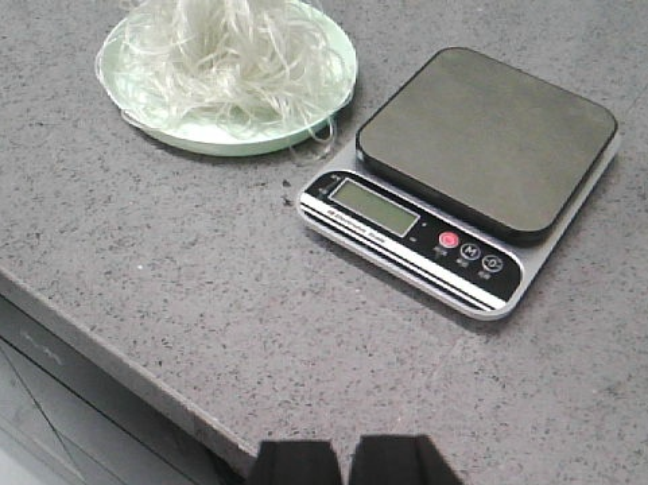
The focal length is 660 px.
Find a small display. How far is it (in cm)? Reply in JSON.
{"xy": [350, 194], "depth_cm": 41.0}
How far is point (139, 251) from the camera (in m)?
0.400
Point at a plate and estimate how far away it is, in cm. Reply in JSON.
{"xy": [197, 135], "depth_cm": 44.7}
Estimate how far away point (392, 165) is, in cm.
40.8
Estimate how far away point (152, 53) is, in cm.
46.3
